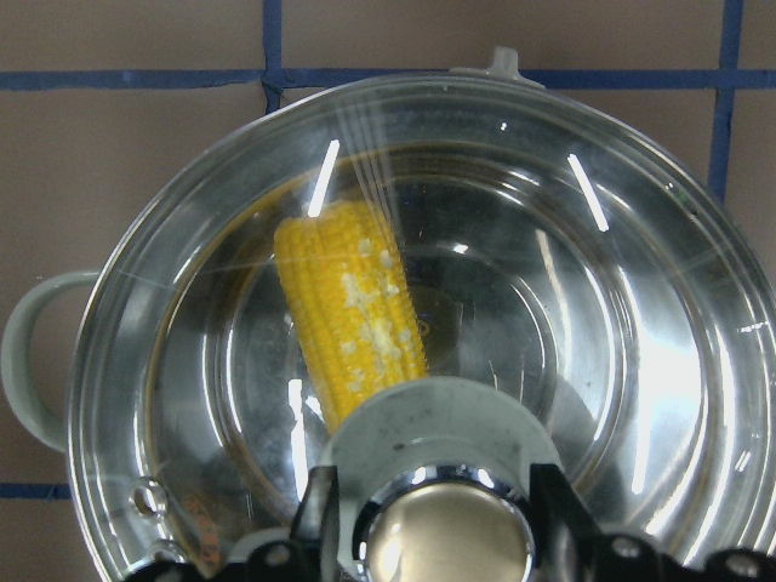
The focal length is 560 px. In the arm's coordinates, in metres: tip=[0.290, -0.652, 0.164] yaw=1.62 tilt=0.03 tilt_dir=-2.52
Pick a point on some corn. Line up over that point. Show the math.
Corn: pixel (352, 302)
Where the gripper would land: (431, 494)
Offset right in the image ≈ -0.027 m
Offset up in the image ≈ 0.048 m
Image right, in the arm's axes = (cos(yaw), sin(yaw)) = (cos(1.62), sin(1.62)) = (-0.049, 0.999)
Image up, in the arm's axes = (-sin(yaw), cos(yaw)) = (-0.999, -0.049)
Move = offset right × image right + offset up × image up = -0.027 × (-0.049, 0.999) + 0.048 × (-0.999, -0.049) = (-0.047, -0.029) m
Goal = tip + move = (0.290, -0.652) + (-0.047, -0.029) = (0.243, -0.681) m
Distance to move = √((-0.047)² + (-0.029)²) = 0.055 m
Lined up already (within 0.02 m)? 0.055 ≥ 0.02, so no
